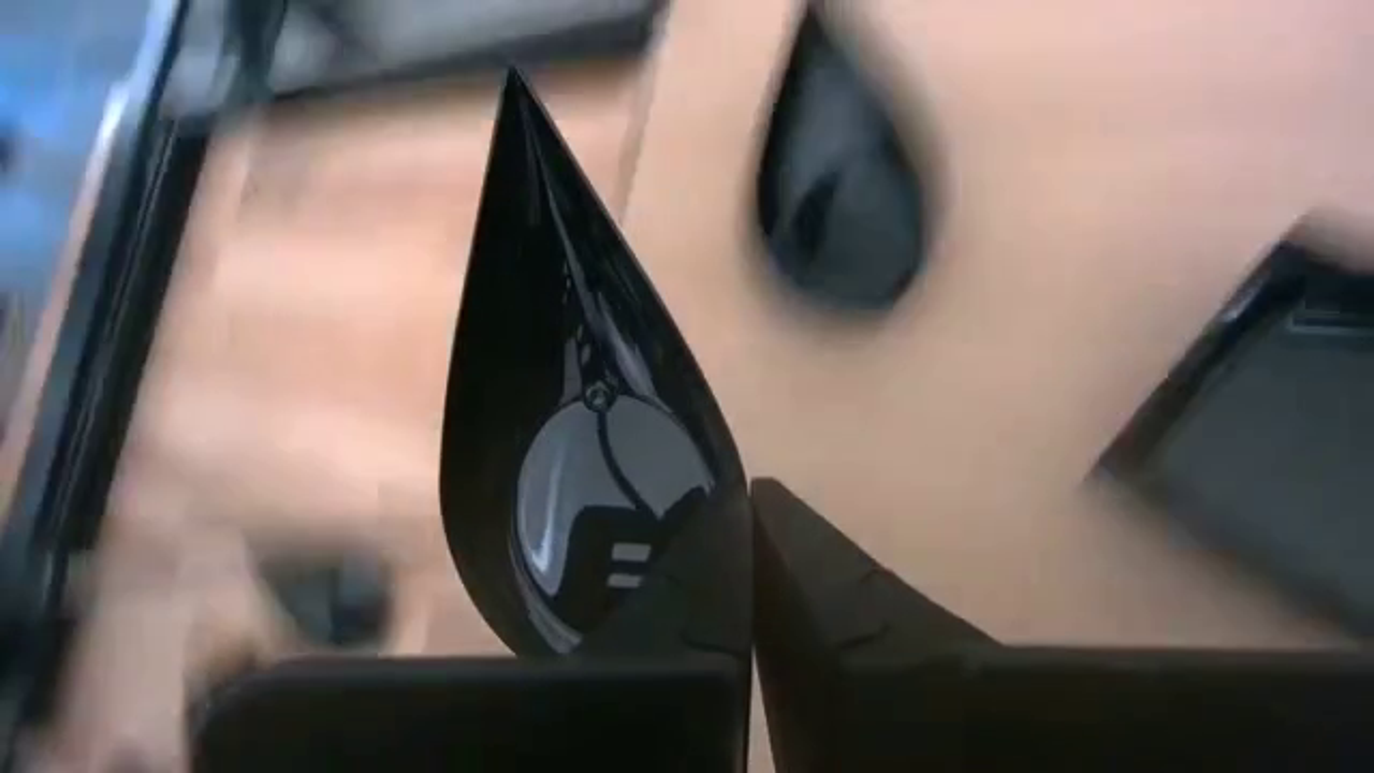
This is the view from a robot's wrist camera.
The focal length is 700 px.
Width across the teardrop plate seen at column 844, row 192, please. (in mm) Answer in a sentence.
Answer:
From the image, the width of the teardrop plate seen at column 844, row 192 is estimated at 39 mm.
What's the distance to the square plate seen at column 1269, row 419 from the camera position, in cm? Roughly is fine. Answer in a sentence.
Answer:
The square plate seen at column 1269, row 419 appears at a camera distance of 14 cm.
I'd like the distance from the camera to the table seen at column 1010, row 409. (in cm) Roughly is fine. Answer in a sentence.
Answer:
Along the camera's viewing axis, the table seen at column 1010, row 409 is 17 cm out.
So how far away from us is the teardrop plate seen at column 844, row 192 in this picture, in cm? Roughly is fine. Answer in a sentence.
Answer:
The camera is separated from the teardrop plate seen at column 844, row 192 by 19 cm.
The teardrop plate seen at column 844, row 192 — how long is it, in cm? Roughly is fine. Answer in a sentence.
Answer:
The real-world length of the teardrop plate seen at column 844, row 192 comes to approximately 7 cm.
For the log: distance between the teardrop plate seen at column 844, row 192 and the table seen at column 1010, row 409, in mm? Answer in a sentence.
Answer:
The straight-line distance between the teardrop plate seen at column 844, row 192 and the table seen at column 1010, row 409 is 70 mm.
